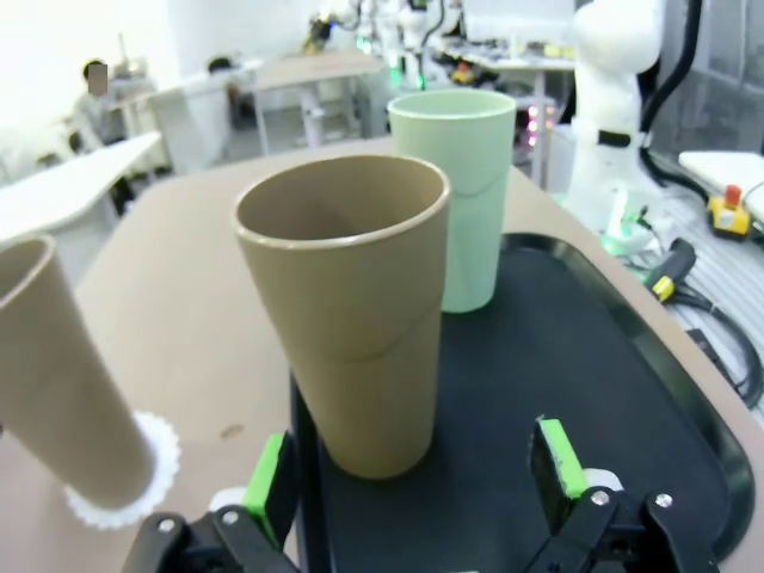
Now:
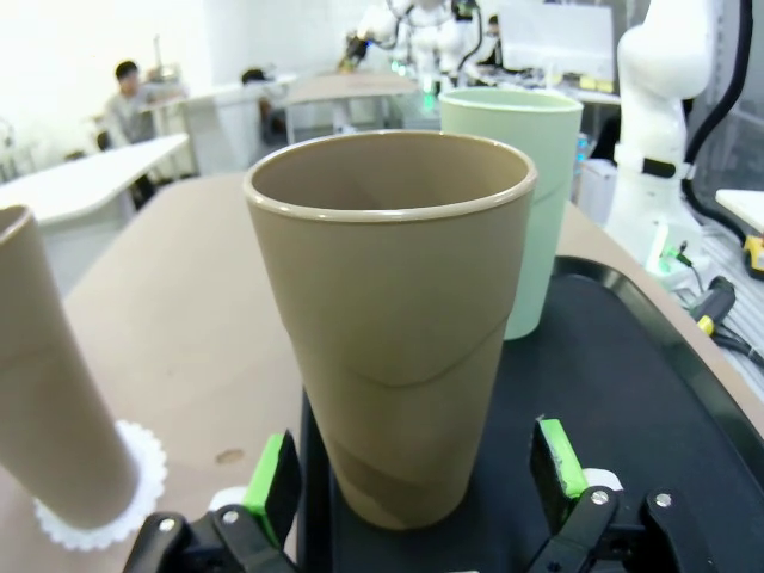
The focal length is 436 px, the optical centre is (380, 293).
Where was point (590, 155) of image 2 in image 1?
[559, 120]
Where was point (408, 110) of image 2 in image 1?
[375, 87]
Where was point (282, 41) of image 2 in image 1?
[245, 26]
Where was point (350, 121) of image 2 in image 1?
[318, 101]
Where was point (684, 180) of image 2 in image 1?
[641, 148]
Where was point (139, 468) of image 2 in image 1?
[155, 451]
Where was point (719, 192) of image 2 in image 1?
[682, 155]
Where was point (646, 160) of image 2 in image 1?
[601, 132]
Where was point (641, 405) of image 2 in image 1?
[587, 363]
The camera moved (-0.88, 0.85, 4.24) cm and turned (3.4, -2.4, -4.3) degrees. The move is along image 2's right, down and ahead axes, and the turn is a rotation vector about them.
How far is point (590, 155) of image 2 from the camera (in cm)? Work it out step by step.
Same point in image 1: (559, 120)
Lens distortion: too large to triangulate
Depth ≈ 235.9 cm
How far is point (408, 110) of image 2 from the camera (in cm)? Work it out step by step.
Same point in image 1: (375, 87)
Lens distortion: too large to triangulate
Depth ≈ 202.7 cm
